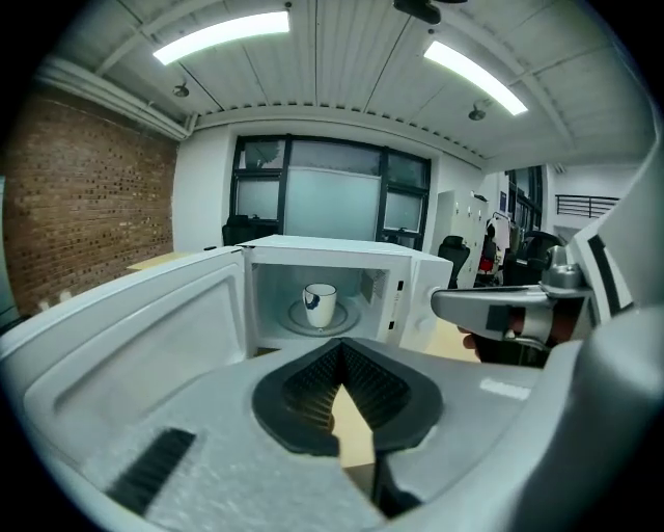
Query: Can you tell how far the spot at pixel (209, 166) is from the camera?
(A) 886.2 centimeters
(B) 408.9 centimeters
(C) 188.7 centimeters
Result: C
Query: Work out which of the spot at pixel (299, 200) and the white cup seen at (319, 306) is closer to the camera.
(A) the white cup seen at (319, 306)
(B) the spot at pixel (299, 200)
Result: A
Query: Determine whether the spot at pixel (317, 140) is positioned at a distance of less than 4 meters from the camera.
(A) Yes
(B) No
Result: A
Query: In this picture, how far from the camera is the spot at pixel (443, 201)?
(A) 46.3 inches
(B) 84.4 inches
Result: B
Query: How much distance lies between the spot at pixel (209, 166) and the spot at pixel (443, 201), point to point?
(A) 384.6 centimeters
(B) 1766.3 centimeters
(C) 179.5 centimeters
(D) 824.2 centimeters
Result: A
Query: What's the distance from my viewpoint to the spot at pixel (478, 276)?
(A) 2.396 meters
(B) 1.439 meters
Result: A
